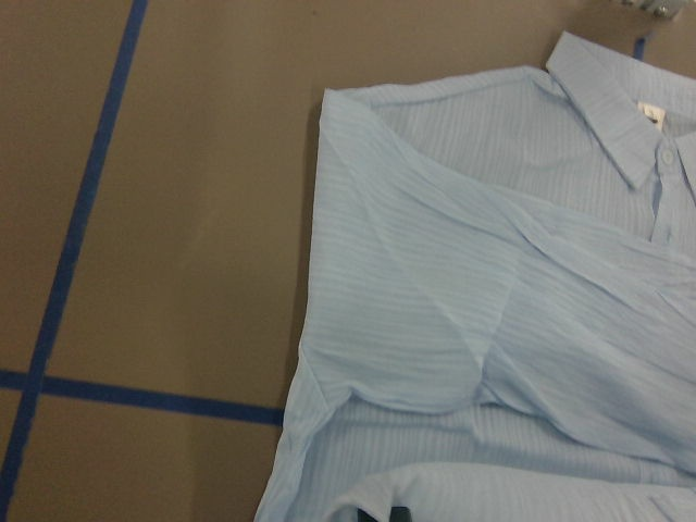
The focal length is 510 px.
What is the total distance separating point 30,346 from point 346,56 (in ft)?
0.935

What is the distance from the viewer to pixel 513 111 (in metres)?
0.395

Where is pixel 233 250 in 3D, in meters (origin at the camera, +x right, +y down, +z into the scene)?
(-0.074, -0.009, 0.327)

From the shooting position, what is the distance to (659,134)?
0.418 m

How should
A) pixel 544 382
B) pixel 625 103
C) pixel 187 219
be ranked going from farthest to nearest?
pixel 625 103 → pixel 544 382 → pixel 187 219

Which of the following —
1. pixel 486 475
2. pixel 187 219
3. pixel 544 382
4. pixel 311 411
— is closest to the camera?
pixel 486 475

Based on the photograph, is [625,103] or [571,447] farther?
[625,103]

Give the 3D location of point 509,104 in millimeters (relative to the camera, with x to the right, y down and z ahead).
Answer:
(126, -124, 396)

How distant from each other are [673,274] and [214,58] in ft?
1.242

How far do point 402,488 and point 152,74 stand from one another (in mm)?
306

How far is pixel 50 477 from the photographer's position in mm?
278

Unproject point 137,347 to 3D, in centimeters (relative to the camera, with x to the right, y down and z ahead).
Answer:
(-12.6, 5.0, 30.2)

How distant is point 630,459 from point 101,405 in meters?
0.345

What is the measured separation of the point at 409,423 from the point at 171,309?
0.166 metres

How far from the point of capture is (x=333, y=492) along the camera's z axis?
1.003 feet

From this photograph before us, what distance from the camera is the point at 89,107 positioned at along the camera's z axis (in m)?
0.329

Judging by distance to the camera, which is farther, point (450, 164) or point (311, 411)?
point (450, 164)

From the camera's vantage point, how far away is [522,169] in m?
0.384

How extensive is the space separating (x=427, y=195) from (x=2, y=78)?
28.9 cm

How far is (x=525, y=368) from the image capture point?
346mm

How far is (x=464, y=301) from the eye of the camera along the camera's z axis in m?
0.348

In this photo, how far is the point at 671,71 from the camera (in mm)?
438
